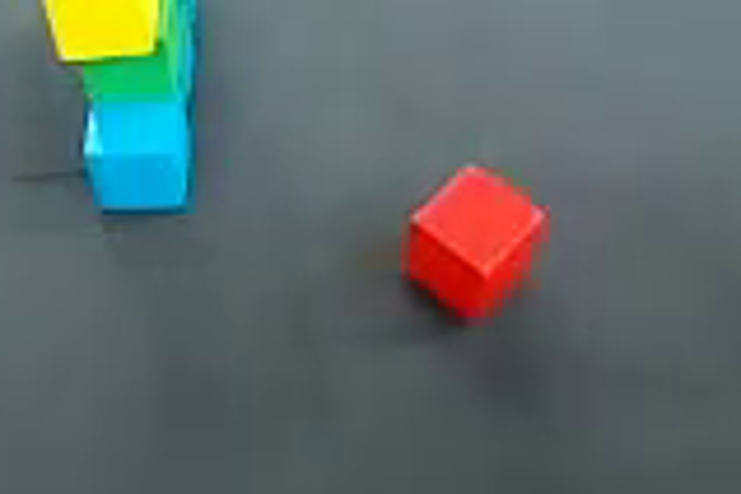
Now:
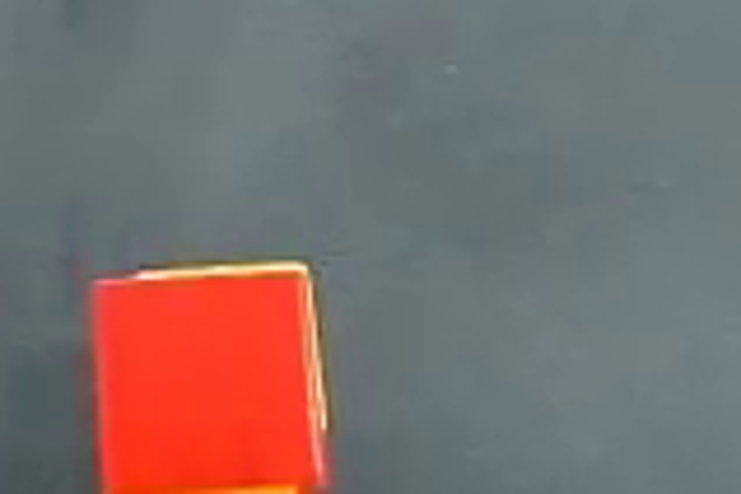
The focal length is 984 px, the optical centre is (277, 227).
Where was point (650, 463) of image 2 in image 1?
[460, 43]
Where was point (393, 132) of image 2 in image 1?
out of view
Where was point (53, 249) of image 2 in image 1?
out of view
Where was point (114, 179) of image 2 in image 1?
out of view
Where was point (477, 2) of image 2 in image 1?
out of view
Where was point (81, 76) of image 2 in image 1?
out of view
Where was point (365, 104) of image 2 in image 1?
out of view
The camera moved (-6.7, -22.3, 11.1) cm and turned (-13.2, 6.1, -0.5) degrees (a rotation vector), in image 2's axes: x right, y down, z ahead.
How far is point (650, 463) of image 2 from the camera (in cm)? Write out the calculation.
Match in image 1: (460, 43)
Lens distortion: too large to triangulate
Depth ≈ 24.8 cm
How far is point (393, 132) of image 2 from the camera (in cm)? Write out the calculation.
Match in image 1: out of view, so can't triangulate
Depth ≈ 28.1 cm
